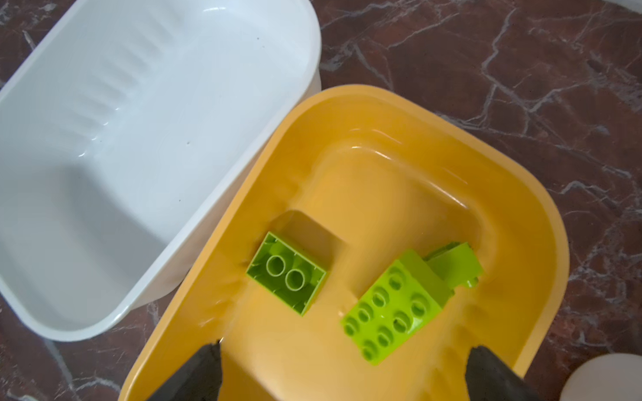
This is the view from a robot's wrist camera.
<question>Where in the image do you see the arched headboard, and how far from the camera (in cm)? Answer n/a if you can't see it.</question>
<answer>n/a</answer>
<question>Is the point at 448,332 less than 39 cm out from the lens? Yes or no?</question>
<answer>Yes</answer>
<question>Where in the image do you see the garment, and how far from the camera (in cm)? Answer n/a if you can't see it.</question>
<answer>n/a</answer>
